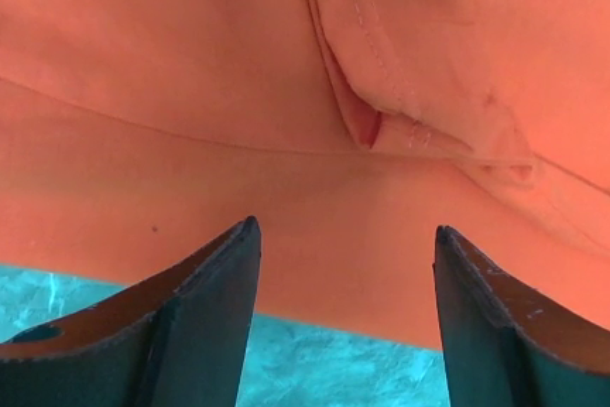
What lateral offset do the fingertips have to make up to be aligned with the orange cloth seen at column 537, row 40 (millimetres)? Answer in JSON. Count right as positive.
Answer: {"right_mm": 70}
Robot, how far forward along the gripper's pointing direction is the orange cloth seen at column 537, row 40 from your fingertips (millimetres)? Answer in JSON.
Answer: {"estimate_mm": 95}
